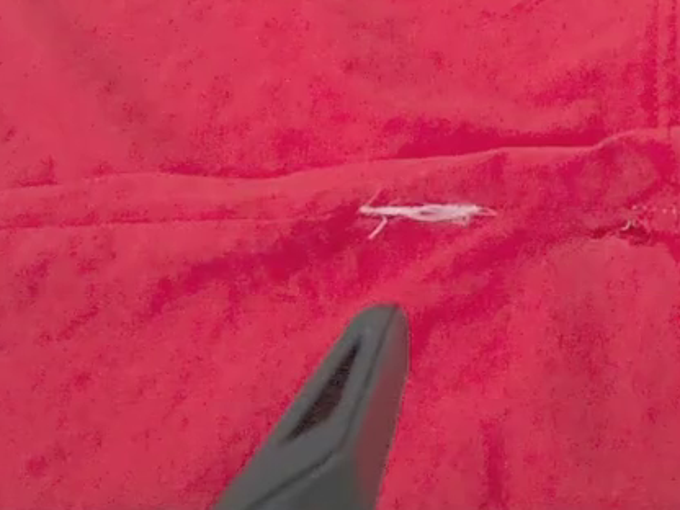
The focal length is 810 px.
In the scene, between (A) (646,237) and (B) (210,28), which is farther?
(B) (210,28)

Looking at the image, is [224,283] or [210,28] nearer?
[224,283]

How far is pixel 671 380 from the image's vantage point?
15.4 cm

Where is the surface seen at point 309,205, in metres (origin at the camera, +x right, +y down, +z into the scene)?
(-0.006, -0.011, 0.189)

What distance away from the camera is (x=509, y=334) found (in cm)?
16.9

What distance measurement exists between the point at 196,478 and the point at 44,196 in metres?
0.081

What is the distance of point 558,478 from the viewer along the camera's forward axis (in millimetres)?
153

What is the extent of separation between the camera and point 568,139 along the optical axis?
18.8 centimetres

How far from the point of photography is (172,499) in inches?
7.10

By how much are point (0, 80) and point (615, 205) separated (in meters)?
0.169

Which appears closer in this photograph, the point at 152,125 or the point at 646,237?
the point at 646,237

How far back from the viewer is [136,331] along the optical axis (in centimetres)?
19.7

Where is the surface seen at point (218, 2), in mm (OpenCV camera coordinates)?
(-31, -68, 240)

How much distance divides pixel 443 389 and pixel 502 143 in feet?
0.205

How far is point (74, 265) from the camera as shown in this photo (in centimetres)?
20.4

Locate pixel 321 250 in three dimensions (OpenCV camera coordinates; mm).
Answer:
(-4, -1, 187)

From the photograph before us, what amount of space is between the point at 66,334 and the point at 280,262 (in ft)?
0.167

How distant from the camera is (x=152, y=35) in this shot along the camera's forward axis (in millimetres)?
241

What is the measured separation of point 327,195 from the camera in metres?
0.188

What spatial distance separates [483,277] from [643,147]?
1.82 inches
